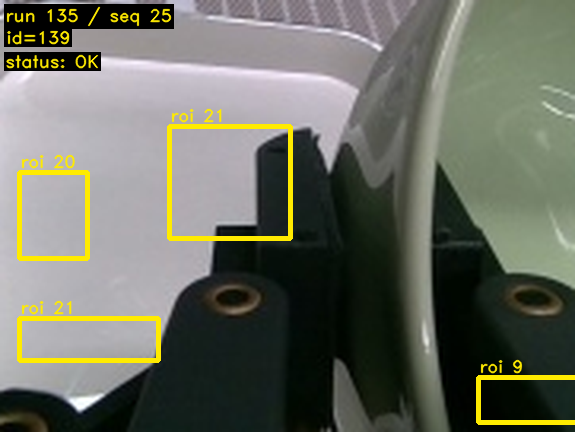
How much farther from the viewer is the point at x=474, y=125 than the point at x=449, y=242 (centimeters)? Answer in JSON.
{"estimate_cm": 7.1}
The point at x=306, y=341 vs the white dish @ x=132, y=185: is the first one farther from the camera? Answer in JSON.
{"estimate": false}
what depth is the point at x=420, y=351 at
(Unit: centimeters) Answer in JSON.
{"estimate_cm": 7.1}
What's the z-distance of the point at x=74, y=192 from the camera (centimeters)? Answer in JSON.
{"estimate_cm": 20.0}
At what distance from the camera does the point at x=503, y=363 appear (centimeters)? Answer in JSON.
{"estimate_cm": 6.6}
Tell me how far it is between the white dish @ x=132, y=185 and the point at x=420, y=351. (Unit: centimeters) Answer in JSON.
{"estimate_cm": 15.0}
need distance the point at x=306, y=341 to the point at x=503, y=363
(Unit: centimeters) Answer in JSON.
{"estimate_cm": 2.3}
